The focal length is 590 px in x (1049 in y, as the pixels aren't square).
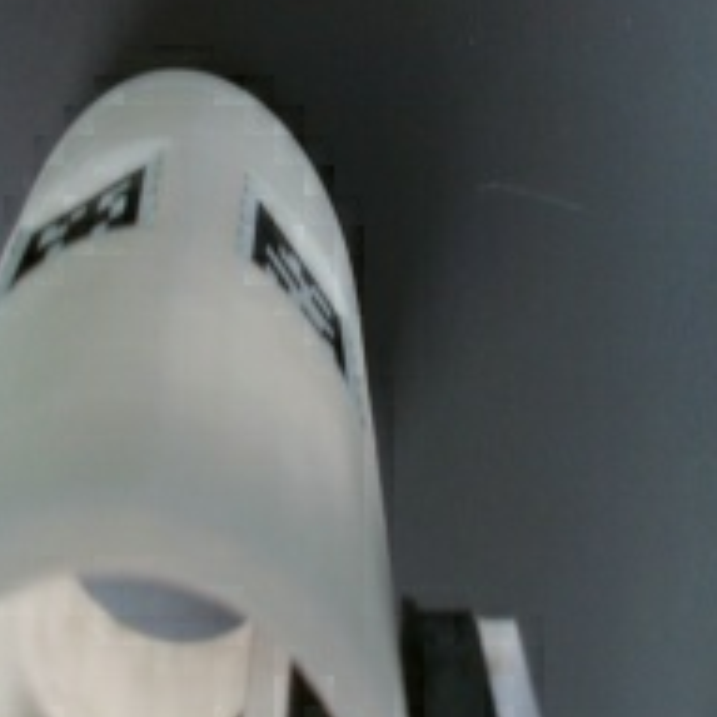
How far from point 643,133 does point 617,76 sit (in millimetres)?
11

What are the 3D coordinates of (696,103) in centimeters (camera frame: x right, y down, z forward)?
(8.3, -3.5, 14.9)

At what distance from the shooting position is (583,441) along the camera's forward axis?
164 millimetres

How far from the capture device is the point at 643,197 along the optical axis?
6.01 inches

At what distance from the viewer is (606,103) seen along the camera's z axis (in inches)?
5.84

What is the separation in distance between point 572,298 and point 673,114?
0.03 meters

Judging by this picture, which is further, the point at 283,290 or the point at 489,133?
the point at 489,133

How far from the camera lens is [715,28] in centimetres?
14.5

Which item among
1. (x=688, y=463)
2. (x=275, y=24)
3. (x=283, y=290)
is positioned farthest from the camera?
(x=688, y=463)

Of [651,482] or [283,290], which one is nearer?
[283,290]

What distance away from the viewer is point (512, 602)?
17.2cm

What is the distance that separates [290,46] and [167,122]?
0.114ft

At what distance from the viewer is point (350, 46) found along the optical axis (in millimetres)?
145

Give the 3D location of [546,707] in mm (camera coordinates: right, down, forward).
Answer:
(55, 58, 178)

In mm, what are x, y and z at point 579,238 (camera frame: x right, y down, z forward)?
(57, -17, 154)

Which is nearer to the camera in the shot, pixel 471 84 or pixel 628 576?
pixel 471 84

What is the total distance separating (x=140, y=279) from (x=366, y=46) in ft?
0.23

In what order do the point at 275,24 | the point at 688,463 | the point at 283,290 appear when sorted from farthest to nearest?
the point at 688,463
the point at 275,24
the point at 283,290

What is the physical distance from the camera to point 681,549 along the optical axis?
170mm

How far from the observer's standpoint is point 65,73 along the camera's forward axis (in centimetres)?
14.6

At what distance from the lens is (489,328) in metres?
0.16

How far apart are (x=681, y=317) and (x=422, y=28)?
80 millimetres
